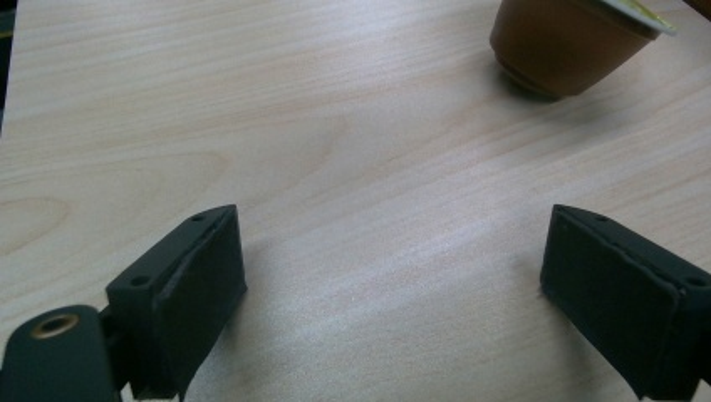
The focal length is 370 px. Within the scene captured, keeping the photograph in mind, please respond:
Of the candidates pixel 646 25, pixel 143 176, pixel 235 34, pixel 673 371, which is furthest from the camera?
pixel 235 34

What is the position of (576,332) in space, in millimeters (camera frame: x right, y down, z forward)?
(58, 35, 96)

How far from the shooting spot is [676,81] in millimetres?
138

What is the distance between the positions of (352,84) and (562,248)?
9.1cm

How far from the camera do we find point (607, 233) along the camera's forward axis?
7.2 centimetres

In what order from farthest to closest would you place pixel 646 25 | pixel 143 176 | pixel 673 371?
pixel 143 176 > pixel 646 25 > pixel 673 371

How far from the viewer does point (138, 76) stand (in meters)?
0.139

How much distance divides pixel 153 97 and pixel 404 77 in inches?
3.71

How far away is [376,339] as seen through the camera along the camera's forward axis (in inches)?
3.74

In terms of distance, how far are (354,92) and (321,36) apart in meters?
0.035

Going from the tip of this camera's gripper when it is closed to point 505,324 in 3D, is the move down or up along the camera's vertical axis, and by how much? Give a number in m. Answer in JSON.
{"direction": "down", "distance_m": 0.025}

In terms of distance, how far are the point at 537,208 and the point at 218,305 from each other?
9.5cm

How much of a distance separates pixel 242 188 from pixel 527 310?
9.1 centimetres

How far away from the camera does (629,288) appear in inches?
2.56

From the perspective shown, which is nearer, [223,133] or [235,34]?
[223,133]

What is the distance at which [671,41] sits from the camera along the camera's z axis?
14.9 centimetres

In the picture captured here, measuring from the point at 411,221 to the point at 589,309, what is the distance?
5.0cm

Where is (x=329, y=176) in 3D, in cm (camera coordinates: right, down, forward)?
(-0.9, -0.8, 11.8)

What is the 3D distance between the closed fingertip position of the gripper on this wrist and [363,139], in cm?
3.2

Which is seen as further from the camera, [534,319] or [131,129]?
[131,129]

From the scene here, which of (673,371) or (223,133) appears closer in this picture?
(673,371)

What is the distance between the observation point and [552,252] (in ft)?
0.281

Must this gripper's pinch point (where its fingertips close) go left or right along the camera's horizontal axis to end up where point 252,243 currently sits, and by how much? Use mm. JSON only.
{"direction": "left", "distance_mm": 40}

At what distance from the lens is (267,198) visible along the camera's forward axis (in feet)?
0.375

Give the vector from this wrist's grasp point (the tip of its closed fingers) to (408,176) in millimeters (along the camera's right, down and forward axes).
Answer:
(7, -15, 5)

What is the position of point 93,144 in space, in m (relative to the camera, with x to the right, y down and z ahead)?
(-0.090, -0.019, 0.124)

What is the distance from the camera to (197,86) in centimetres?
13.7
